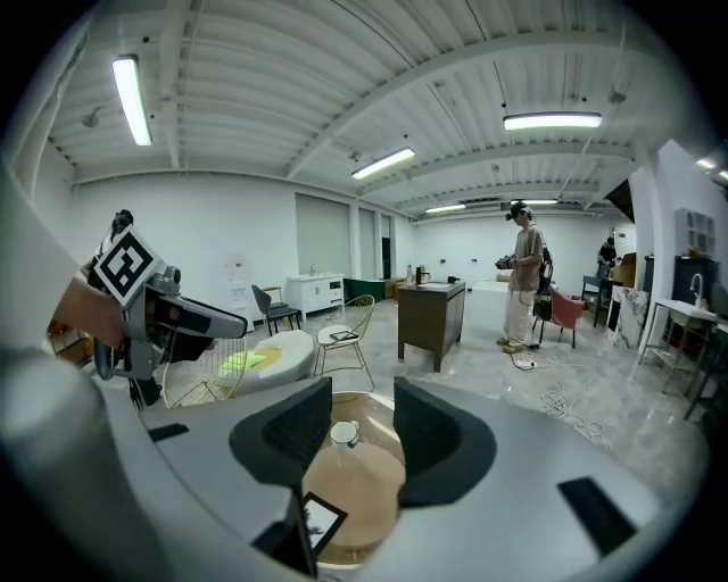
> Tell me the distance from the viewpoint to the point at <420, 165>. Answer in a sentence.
The range from the camera to the point at <420, 165> is 271.7 cm.
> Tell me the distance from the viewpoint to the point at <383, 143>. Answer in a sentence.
The range from the camera to the point at <383, 143> is 211.6 cm.
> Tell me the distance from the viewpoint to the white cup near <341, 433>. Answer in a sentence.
The range from the camera to the white cup near <341, 433> is 38.7 cm.
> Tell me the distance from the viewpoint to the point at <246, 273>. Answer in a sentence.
The range from the camera to the point at <246, 273> is 240.8 cm.
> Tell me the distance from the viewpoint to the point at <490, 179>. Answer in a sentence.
The range from the camera to the point at <490, 179> is 285.2 cm.
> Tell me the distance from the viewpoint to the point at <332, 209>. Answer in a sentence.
The range from the camera to the point at <332, 209> is 379.3 cm.
